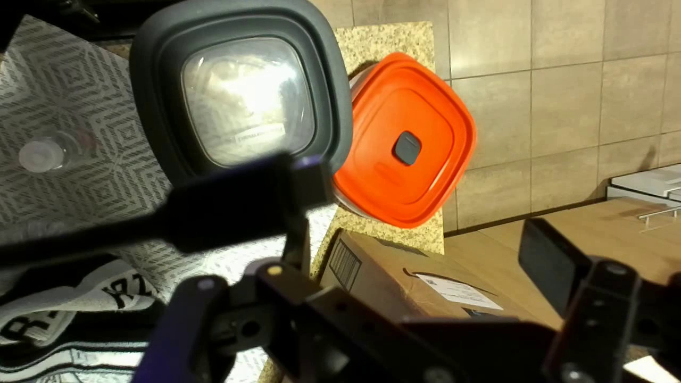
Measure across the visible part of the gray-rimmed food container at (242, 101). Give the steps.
Actual size ≈ 17.8 cm
Edges: (134, 95), (347, 80)
Size in pixels = sqrt((347 - 134)^2 + (95 - 80)^2) = 214 px
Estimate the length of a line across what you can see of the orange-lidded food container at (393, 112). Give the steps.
Actual size ≈ 17.6 cm
Edges: (394, 226), (420, 64)
Size in pixels = sqrt((420 - 394)^2 + (226 - 64)^2) = 164 px
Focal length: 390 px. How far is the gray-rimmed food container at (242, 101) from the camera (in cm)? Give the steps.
Distance = focal length * actual size / size in pixels = 390 * 17.8 / 214 = 32.4 cm
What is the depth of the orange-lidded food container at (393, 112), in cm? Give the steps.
Distance = focal length * actual size / size in pixels = 390 * 17.6 / 164 = 41.9 cm
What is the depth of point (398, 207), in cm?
43.7
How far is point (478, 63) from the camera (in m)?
1.431
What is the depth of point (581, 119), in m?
1.630
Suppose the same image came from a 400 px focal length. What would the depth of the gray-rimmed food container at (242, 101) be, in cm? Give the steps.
Distance = focal length * actual size / size in pixels = 400 * 17.8 / 214 = 33.3 cm
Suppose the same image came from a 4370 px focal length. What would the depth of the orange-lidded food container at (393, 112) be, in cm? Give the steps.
Distance = focal length * actual size / size in pixels = 4370 * 17.6 / 164 = 469.0 cm
